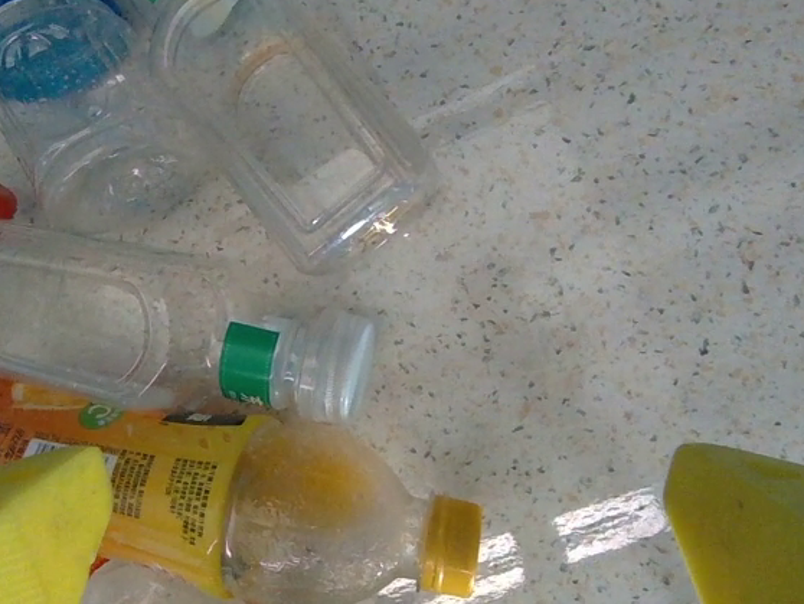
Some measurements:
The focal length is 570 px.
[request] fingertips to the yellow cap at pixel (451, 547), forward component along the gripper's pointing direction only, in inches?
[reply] About 2.1 inches
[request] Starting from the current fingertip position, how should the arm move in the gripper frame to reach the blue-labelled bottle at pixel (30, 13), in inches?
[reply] Left: 4.9 inches, up: 2.5 inches and forward: 5.8 inches
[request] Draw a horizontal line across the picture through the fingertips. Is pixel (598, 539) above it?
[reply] No
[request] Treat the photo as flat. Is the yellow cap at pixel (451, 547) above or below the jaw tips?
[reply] Below
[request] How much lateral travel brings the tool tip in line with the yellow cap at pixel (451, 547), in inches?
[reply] Right: 0.9 inches
